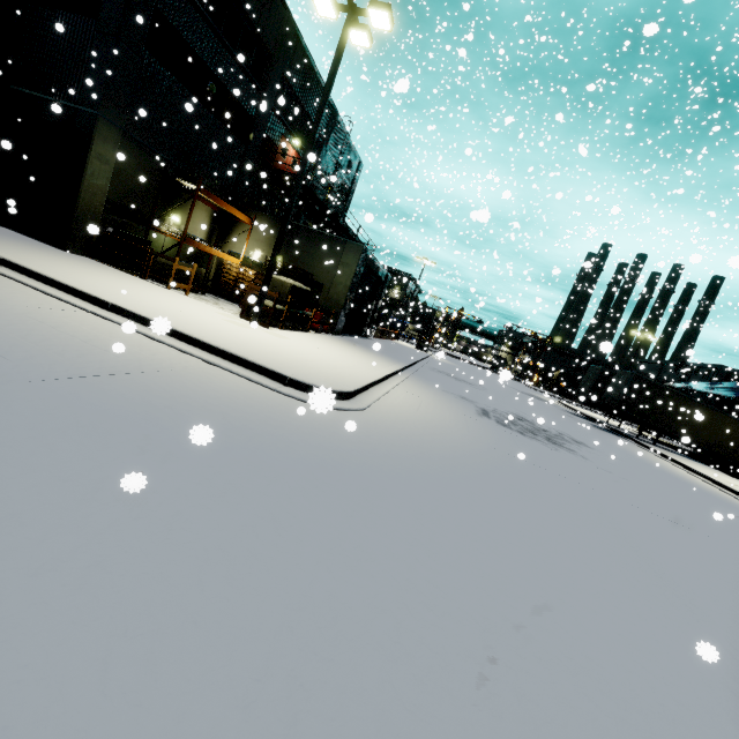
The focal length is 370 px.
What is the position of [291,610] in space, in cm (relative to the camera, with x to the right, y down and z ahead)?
(-48, 149, 229)

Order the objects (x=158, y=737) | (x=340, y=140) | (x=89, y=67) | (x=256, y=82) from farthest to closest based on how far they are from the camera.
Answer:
(x=340, y=140) > (x=256, y=82) > (x=89, y=67) > (x=158, y=737)

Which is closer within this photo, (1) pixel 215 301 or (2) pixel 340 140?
(1) pixel 215 301

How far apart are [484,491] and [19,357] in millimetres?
6280

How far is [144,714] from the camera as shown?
1.54 metres

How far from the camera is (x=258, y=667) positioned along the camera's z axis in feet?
6.18

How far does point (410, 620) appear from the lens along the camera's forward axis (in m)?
2.55

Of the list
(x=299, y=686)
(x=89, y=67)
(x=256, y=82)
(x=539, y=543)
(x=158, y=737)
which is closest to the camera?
(x=158, y=737)

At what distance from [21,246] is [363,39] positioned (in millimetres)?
12184

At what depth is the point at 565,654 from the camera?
109 inches

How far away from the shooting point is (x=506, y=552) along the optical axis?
3.96 m

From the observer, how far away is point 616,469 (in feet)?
39.0

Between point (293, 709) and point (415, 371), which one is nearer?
point (293, 709)

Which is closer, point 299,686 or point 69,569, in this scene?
point 299,686

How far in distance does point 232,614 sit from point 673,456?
2818 centimetres

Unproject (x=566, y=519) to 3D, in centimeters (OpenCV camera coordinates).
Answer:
(302, 229, 567)

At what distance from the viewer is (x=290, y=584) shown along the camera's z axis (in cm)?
248

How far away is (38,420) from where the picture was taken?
10.7ft

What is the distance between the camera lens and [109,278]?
1084cm

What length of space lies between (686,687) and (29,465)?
5.26m

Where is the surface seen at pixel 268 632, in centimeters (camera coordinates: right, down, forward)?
(-57, 149, 209)

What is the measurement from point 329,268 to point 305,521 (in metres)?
18.0

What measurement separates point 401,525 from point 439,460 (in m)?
2.68
